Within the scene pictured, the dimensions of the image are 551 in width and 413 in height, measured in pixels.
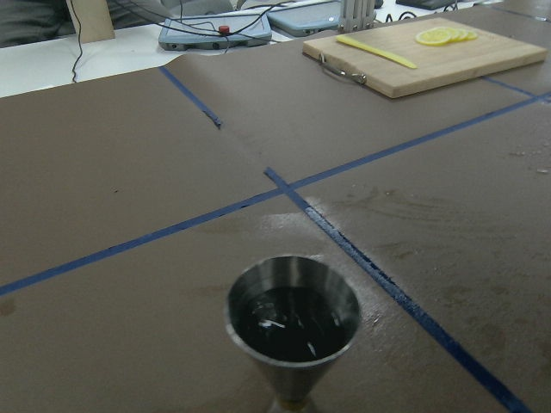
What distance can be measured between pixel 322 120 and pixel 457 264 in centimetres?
23.6

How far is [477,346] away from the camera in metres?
0.25

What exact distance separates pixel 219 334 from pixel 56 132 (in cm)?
34.6

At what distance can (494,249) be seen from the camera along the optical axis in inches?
12.06

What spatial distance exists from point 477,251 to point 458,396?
0.393 ft

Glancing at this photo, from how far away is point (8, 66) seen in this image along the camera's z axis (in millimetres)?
909

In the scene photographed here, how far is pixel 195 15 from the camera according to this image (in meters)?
1.10

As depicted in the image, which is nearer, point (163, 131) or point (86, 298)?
point (86, 298)

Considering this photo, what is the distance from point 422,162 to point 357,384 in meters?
0.24

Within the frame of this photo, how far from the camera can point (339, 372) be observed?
23.8cm

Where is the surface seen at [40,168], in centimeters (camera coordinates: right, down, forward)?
(-24.4, -4.2, 41.5)

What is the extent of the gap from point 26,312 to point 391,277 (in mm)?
260

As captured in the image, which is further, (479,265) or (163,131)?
(163,131)

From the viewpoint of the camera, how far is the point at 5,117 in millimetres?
504

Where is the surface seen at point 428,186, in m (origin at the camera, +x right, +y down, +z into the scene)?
(0.139, -0.021, 0.366)

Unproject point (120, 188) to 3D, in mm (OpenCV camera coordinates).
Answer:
(-149, -20, 384)

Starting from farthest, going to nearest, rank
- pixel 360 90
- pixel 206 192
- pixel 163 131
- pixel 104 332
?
1. pixel 360 90
2. pixel 163 131
3. pixel 206 192
4. pixel 104 332

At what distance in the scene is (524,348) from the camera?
0.24 m

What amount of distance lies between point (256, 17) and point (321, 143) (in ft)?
2.42

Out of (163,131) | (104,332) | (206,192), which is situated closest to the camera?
(104,332)

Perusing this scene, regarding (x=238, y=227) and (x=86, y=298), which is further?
(x=238, y=227)

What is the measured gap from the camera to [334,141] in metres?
0.43

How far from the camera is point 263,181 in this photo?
383 millimetres
